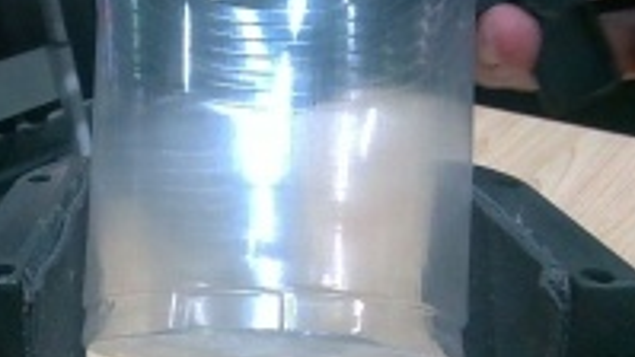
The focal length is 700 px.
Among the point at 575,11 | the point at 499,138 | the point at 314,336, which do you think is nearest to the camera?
the point at 314,336

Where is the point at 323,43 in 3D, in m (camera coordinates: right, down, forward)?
(0.000, -0.015, 0.080)

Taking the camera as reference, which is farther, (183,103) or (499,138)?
(499,138)

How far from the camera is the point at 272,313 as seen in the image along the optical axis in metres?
0.07

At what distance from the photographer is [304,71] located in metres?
0.08

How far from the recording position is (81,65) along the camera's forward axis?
2302mm

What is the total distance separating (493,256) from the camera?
90 mm

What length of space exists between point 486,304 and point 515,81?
0.10m

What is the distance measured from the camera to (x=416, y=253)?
83 mm

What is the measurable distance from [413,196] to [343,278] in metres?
0.01

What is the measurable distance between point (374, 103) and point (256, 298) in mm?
26

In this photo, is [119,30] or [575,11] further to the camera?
[575,11]

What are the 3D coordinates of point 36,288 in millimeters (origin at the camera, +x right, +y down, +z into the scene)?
(-30, 12, 70)

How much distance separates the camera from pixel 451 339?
0.281 feet

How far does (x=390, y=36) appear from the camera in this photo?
0.272 ft

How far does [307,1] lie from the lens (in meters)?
0.08
